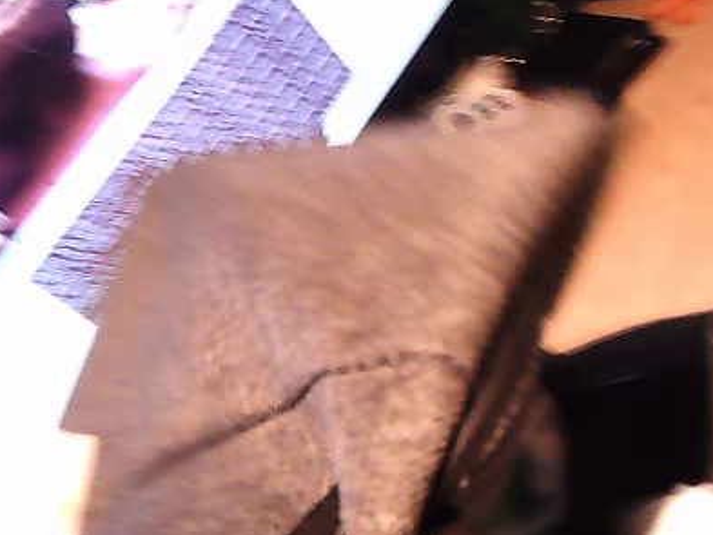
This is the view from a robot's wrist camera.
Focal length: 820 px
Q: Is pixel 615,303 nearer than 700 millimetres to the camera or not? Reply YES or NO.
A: YES
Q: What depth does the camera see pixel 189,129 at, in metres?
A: around 0.560 metres
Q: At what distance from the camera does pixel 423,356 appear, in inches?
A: around 4.8 inches
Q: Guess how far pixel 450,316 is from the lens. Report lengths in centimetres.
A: around 12.4 centimetres
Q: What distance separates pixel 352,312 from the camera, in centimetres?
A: around 13.2 centimetres
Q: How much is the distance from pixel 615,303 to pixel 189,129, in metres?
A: around 0.308 metres
